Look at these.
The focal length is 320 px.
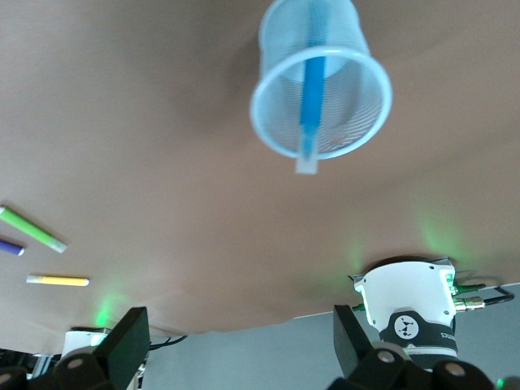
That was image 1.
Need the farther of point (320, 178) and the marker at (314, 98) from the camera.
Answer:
Point (320, 178) is the farther one.
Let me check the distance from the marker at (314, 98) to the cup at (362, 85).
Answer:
Around 3.6 cm.
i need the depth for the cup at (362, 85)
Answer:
About 23.3 cm from the camera.
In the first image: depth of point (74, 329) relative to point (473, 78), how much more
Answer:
Point (74, 329) sits 77.2 cm further back.
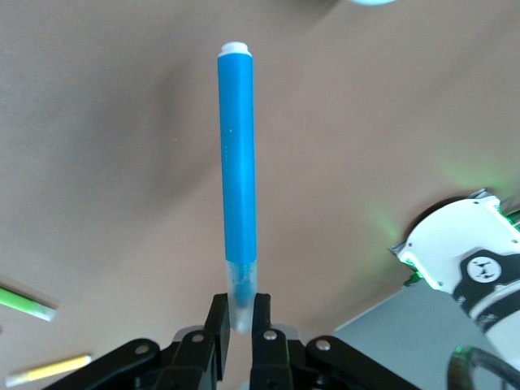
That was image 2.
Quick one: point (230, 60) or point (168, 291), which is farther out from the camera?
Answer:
Point (168, 291) is further away.
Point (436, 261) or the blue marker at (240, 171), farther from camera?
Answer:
Farther: point (436, 261)
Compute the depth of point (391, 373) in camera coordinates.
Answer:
Estimated at 9.5 cm.
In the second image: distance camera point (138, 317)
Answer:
I'd estimate 51.4 cm.
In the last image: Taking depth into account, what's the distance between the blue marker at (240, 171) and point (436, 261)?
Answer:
Around 47.9 cm.
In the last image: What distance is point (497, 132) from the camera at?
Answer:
Roughly 43.3 cm.
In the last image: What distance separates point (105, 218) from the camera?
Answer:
About 36.1 cm from the camera.
